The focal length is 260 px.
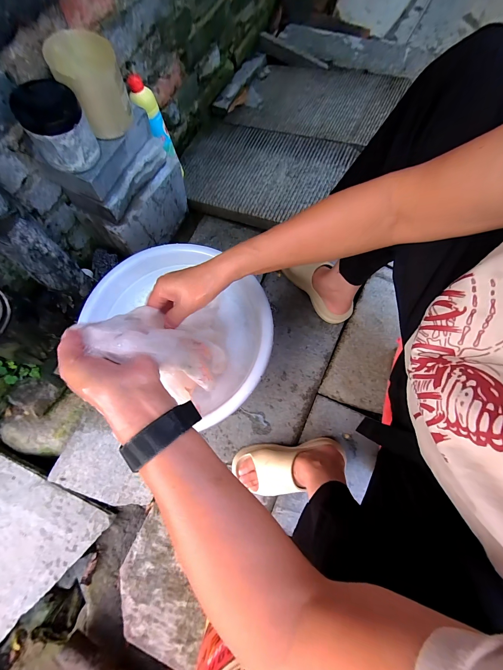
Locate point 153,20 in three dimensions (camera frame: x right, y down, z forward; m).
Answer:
(-0.202, -0.652, 0.532)

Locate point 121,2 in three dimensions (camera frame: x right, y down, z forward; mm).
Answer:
(-239, -609, 470)

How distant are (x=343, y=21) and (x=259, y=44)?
1.093 ft

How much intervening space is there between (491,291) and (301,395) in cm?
47.3

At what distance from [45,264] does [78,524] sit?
545mm

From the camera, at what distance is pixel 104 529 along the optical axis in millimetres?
551

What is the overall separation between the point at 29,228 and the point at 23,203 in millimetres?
107

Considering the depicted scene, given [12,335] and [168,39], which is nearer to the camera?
[12,335]

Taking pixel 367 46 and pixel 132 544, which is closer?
pixel 132 544

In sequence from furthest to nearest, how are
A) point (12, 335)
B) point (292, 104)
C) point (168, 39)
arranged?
point (292, 104) > point (168, 39) > point (12, 335)

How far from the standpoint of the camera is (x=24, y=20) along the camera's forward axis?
0.365 metres

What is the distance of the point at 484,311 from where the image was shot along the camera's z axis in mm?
202

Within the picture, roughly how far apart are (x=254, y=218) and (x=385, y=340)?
1.541 feet

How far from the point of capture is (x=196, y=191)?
0.714 m

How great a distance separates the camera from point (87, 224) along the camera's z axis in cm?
56.1

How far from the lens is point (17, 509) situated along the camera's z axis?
0.566m

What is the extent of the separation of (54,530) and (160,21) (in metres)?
1.110

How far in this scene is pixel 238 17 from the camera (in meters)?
0.750

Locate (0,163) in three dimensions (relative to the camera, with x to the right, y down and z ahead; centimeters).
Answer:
(-40.7, -27.8, 41.6)

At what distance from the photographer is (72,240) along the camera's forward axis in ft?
1.970

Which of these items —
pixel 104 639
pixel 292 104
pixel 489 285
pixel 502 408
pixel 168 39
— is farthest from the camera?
pixel 292 104

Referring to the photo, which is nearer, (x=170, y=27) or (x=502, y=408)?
(x=502, y=408)

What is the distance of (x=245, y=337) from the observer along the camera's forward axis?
0.581 metres
